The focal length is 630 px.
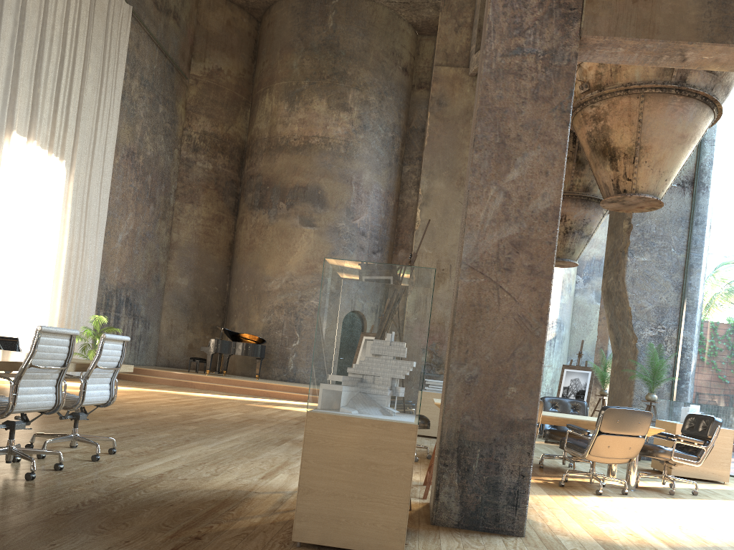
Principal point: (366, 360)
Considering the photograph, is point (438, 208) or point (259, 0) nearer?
point (438, 208)

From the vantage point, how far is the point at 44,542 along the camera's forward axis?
296 centimetres

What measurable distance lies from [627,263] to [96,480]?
8.93 meters

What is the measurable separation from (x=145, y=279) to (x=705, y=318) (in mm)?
24620

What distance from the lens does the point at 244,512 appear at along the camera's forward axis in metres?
3.94

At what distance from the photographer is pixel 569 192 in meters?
12.5

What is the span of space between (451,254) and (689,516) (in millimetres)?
6577

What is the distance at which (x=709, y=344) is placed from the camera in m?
28.2

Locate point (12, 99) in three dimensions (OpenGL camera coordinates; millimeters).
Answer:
(-6212, 4577, -11040)

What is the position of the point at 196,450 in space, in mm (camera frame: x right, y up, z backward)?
(-1656, -879, -6101)

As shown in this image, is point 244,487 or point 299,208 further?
point 299,208

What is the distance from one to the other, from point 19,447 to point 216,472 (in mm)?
1441

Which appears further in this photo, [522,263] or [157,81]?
[157,81]

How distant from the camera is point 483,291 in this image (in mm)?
4175

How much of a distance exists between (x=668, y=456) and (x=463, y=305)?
3.94m

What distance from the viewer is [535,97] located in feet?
13.7

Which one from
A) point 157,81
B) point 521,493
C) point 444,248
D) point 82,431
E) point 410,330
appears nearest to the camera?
point 521,493

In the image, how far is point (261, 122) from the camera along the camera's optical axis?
1879 centimetres

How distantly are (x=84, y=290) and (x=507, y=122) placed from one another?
478 inches

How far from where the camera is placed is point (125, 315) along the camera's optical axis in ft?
53.6

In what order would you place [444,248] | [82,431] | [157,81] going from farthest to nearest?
1. [157,81]
2. [444,248]
3. [82,431]

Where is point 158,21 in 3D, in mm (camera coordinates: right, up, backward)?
(-5405, 8777, -16295)

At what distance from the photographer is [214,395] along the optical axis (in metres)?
13.9
